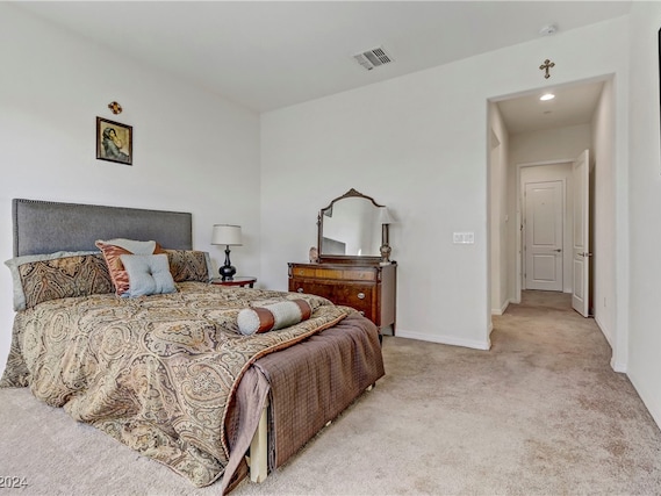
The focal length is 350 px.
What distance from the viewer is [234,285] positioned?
3.89m

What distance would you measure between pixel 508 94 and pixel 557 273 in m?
4.64

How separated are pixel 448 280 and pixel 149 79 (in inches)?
146

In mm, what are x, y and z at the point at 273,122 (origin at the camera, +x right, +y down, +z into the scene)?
(-785, -1734, 4918)

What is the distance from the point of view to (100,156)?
3245 mm

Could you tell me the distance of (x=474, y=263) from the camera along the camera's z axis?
3529mm

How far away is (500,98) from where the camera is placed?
345cm

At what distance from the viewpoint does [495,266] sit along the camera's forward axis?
4883 millimetres

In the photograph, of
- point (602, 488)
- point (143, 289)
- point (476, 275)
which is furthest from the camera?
point (476, 275)

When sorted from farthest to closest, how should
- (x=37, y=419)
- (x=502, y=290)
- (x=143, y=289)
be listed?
(x=502, y=290) > (x=143, y=289) > (x=37, y=419)

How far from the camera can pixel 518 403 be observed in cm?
225

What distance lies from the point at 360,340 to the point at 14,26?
3.49 metres

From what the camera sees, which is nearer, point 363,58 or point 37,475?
point 37,475

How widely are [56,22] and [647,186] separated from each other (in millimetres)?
4603

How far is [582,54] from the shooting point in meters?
2.98

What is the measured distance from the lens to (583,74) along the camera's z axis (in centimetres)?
298

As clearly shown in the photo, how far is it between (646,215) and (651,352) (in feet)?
2.86

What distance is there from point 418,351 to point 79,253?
3.04m

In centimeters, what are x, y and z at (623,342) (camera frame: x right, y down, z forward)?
(233, 75, 280)

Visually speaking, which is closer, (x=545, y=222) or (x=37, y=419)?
(x=37, y=419)

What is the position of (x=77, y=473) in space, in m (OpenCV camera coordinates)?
(-1.12, 1.00, 1.59)

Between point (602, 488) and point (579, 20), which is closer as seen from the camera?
point (602, 488)

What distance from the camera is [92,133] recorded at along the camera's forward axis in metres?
3.20
